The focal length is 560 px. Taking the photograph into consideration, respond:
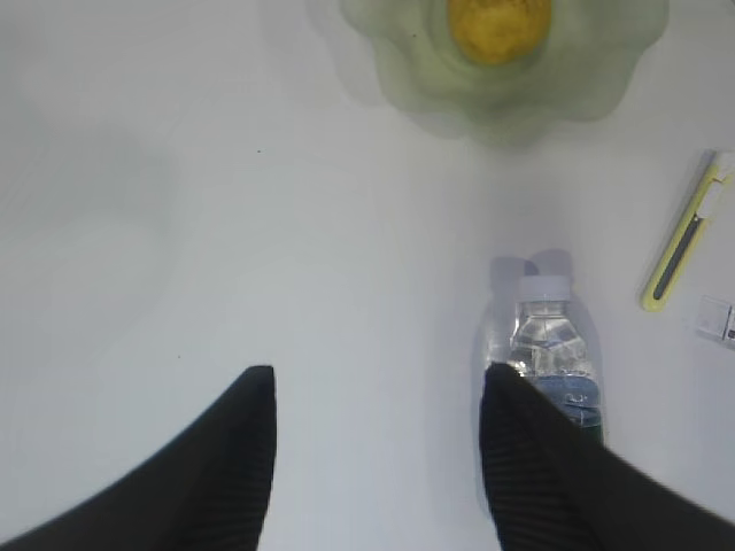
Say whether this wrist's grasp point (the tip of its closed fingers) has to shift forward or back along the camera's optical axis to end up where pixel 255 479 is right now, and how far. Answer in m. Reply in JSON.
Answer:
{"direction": "back", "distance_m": 0.018}

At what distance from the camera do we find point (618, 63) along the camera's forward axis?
42.8cm

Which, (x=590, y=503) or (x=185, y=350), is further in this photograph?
(x=185, y=350)

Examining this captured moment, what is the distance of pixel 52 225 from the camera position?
0.426 meters

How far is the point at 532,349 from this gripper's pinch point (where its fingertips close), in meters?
0.274

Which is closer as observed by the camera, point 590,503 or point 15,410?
point 590,503

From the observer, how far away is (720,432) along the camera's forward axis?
1.314 feet

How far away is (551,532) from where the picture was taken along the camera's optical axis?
0.261 ft

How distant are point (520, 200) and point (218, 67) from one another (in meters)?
0.250

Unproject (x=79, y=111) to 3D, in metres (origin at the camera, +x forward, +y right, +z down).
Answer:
(0.434, -0.219, -0.111)

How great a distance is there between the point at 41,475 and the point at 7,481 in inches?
1.02

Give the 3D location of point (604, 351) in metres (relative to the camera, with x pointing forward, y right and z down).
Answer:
(0.408, 0.170, 0.068)

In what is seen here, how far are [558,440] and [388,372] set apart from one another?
32.8 centimetres

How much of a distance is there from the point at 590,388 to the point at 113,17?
0.440 metres

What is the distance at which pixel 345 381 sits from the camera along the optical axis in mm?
409

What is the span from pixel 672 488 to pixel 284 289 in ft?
1.009

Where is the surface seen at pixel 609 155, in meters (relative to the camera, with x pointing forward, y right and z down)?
(0.422, 0.179, -0.075)

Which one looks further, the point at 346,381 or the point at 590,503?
the point at 346,381

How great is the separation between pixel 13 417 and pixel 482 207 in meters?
0.376

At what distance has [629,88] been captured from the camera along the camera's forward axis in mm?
427

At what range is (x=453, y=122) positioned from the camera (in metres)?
0.427

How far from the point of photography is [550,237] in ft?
1.368

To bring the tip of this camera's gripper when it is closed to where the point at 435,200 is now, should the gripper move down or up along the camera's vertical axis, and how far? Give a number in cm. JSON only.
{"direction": "up", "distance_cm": 7.8}

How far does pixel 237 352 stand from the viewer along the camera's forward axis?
413 mm

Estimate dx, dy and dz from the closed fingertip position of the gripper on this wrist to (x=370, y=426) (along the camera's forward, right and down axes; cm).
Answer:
(28.6, -0.1, 8.6)
